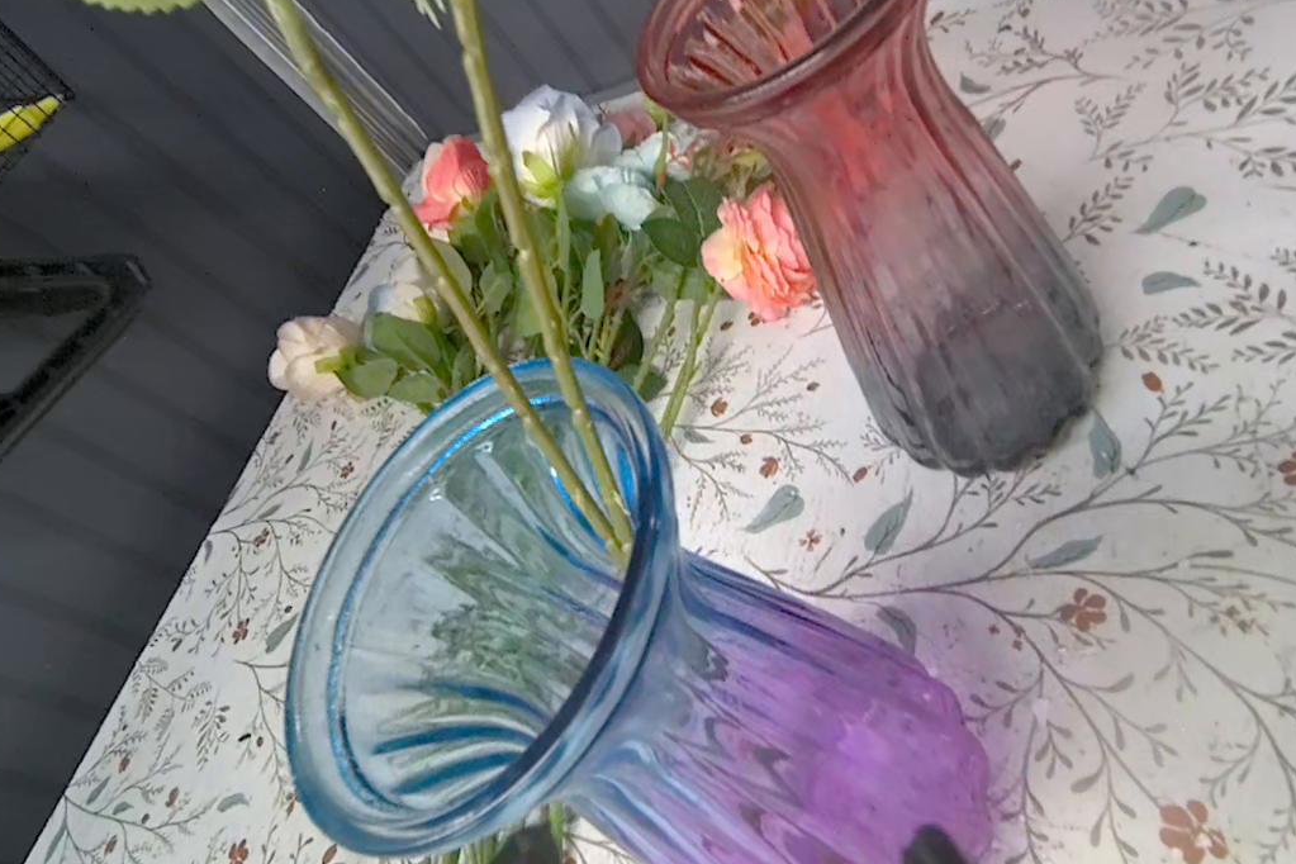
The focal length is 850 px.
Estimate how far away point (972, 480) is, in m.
0.377
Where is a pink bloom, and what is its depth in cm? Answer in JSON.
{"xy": [751, 252], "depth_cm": 46.4}
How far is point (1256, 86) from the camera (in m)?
0.402
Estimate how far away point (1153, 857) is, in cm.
27.4
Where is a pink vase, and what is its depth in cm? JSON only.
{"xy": [971, 316], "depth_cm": 30.2}
